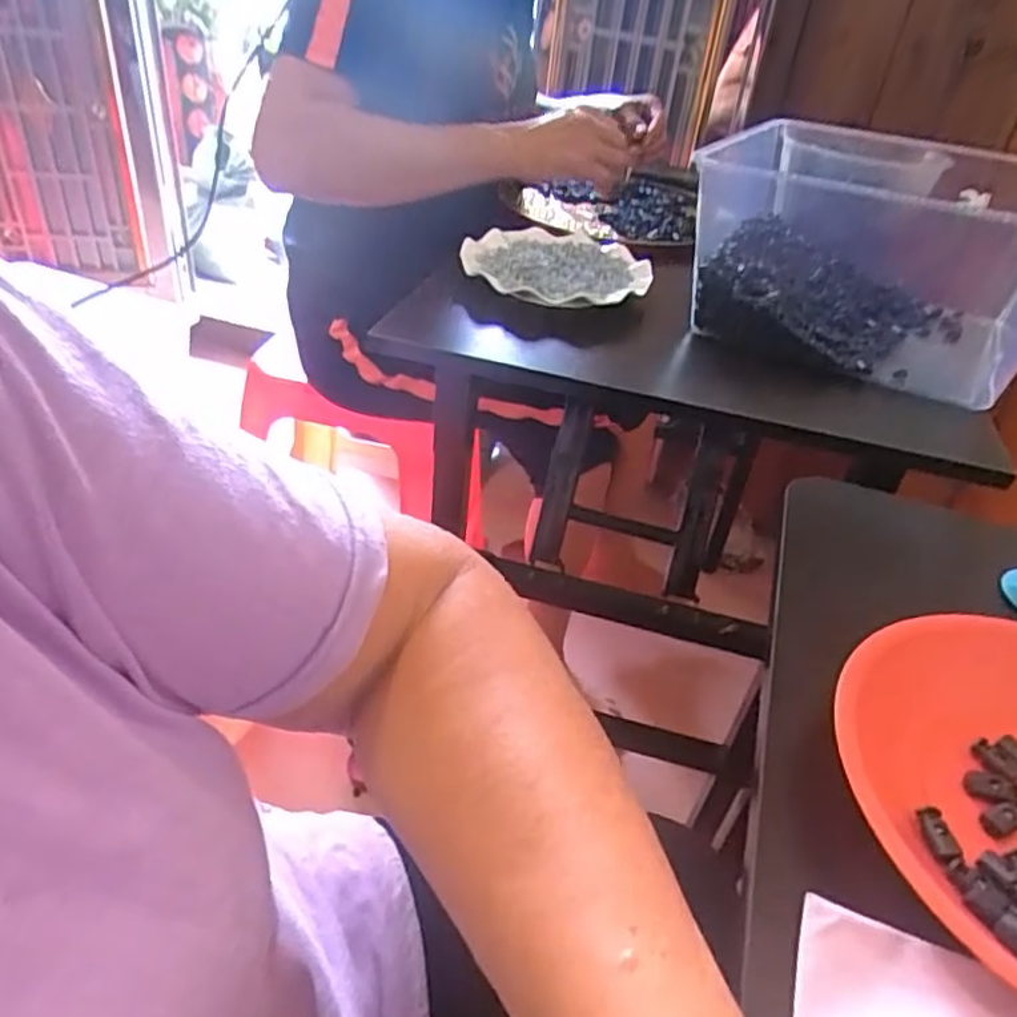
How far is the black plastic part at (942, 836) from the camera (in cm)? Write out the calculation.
Edge pixels: (922, 808), (952, 862)
Real size: about 2.4 cm
Size in pixels = sqrt((952 - 922)^2 + (862 - 808)^2) = 62 px
Focal length: about 760 px
Distance = focal length * real size / size in pixels = 760 * 2.4 / 62 = 29.4 cm
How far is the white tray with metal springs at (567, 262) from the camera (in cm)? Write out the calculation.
Edge pixels: (459, 251), (650, 286)
Real size: about 19.3 cm
Size in pixels = sqrt((650 - 459)^2 + (286 - 251)^2) = 194 px
Distance = focal length * real size / size in pixels = 760 * 19.3 / 194 = 75.6 cm
